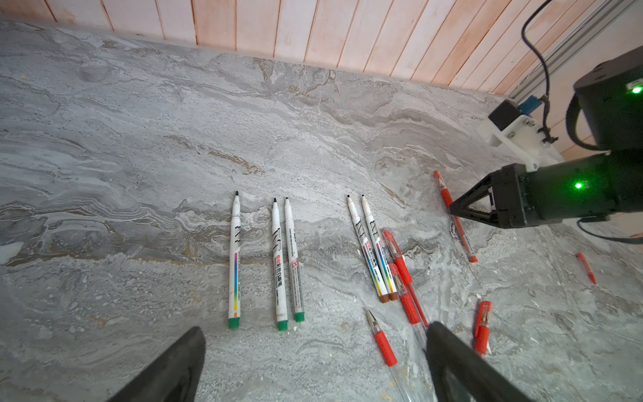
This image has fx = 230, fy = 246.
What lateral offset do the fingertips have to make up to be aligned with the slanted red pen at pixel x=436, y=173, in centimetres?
right 20.7
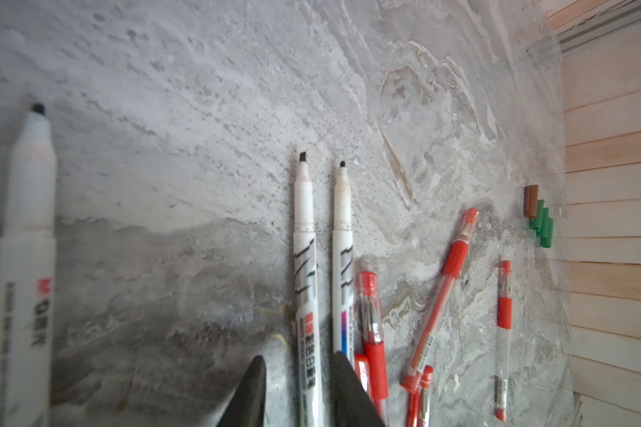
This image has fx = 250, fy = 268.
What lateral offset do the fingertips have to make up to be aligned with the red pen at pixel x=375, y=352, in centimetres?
right 4.0
